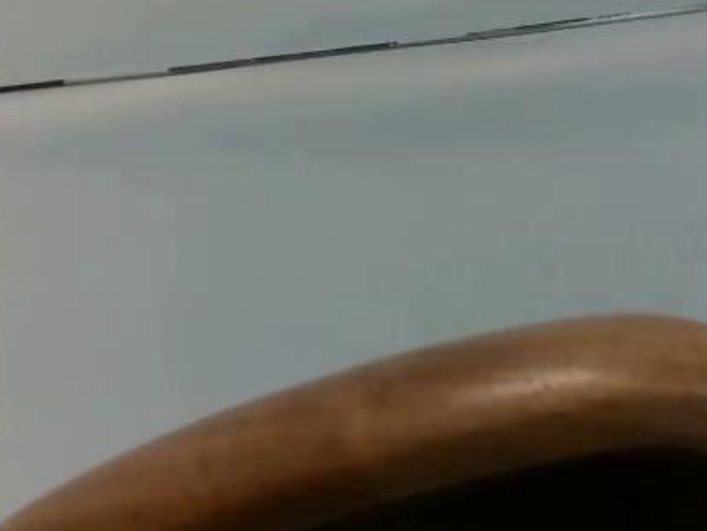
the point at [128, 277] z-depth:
53.0 cm.
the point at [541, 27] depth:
49.2 cm.
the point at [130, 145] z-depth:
51.1 cm.
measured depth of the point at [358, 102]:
50.1 cm.
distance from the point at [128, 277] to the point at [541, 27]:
22.4 cm.
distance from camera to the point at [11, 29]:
50.0 cm.
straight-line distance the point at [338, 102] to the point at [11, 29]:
14.7 cm.
